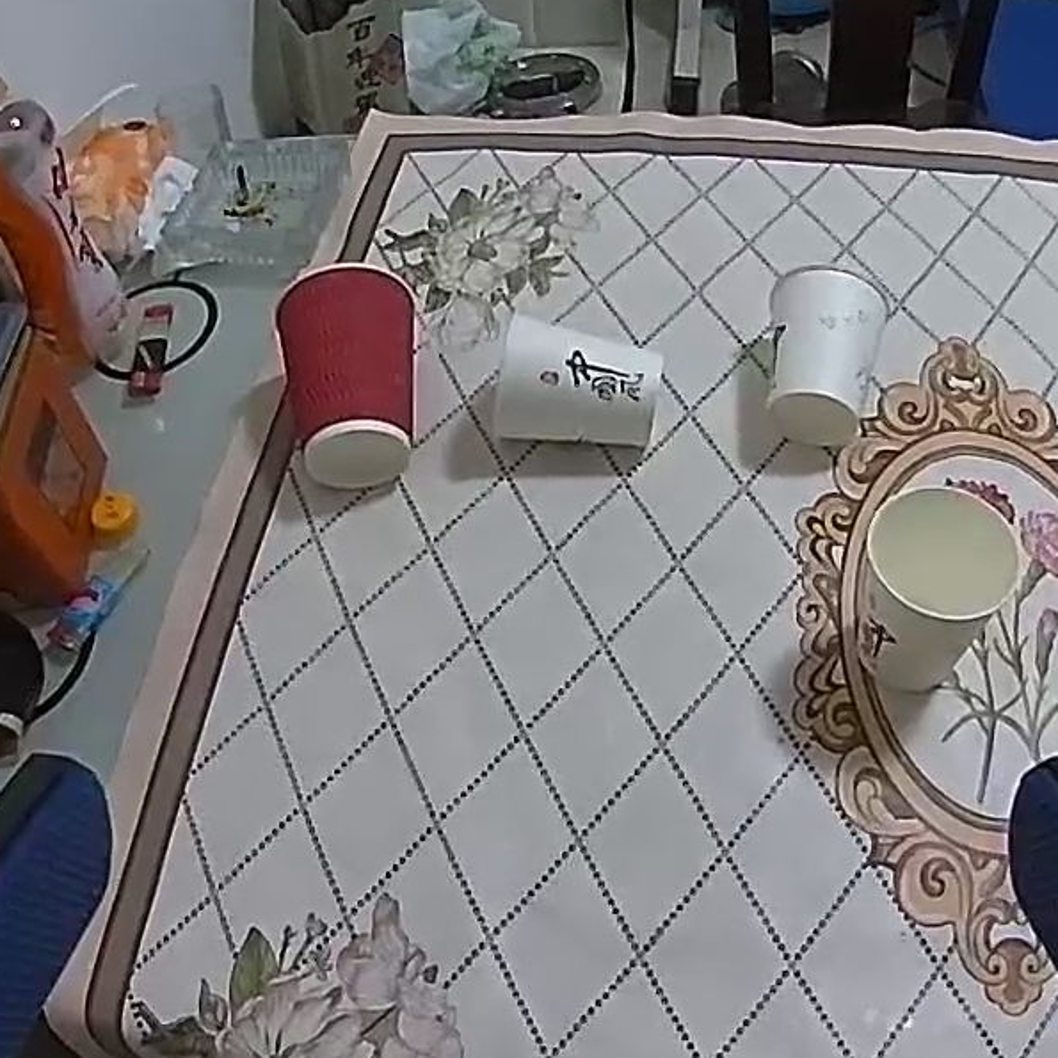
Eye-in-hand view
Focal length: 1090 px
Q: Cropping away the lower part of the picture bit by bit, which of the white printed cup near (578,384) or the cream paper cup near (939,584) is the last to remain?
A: the white printed cup
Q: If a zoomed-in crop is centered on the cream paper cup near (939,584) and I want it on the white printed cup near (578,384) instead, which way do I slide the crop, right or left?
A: left
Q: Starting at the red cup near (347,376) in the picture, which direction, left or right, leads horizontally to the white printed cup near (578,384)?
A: right
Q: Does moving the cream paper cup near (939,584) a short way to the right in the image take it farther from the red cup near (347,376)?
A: yes
